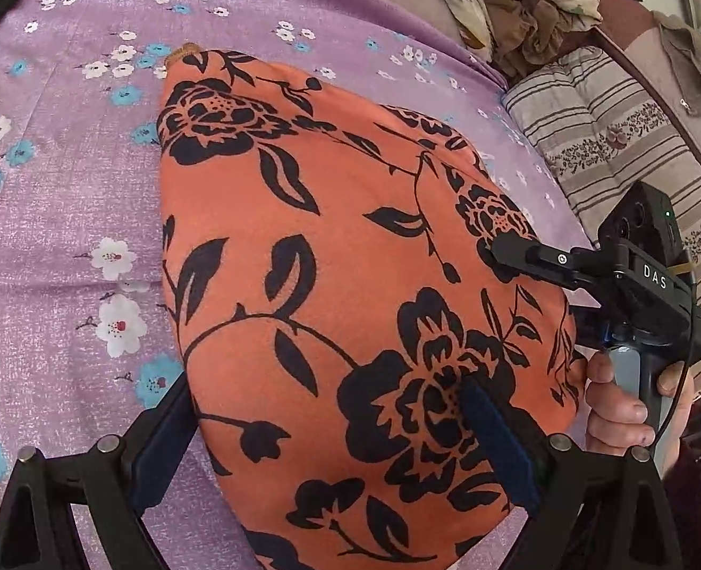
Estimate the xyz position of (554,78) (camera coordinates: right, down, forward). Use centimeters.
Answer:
(45.5, -44.6, 50.0)

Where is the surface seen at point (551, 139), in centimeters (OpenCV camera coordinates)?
(40.8, -29.0, 51.6)

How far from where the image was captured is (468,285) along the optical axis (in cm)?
14.1

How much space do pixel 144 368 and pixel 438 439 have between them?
0.113 metres

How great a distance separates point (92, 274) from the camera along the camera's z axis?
0.351ft

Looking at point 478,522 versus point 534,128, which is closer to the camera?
point 478,522

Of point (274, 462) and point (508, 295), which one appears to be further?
point (508, 295)

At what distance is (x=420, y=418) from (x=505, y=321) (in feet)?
0.242

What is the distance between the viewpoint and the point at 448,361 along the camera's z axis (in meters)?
0.115

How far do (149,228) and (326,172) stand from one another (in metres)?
0.088

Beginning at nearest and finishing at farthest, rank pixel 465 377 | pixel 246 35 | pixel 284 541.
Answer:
pixel 284 541 → pixel 465 377 → pixel 246 35

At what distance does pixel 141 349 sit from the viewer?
0.357 feet

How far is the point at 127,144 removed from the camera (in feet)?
0.464

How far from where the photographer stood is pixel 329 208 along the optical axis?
0.381ft

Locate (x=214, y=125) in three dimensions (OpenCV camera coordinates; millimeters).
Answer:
(-56, -68, 117)

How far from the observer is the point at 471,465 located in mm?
102

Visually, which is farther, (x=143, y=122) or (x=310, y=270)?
(x=143, y=122)

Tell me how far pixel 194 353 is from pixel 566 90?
78.3 cm

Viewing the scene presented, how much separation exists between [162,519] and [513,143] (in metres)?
0.584

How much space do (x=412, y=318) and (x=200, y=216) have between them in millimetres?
82

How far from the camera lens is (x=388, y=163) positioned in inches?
5.96

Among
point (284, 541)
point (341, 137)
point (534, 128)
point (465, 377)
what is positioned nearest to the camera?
point (284, 541)

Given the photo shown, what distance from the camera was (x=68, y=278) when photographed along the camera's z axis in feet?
0.328
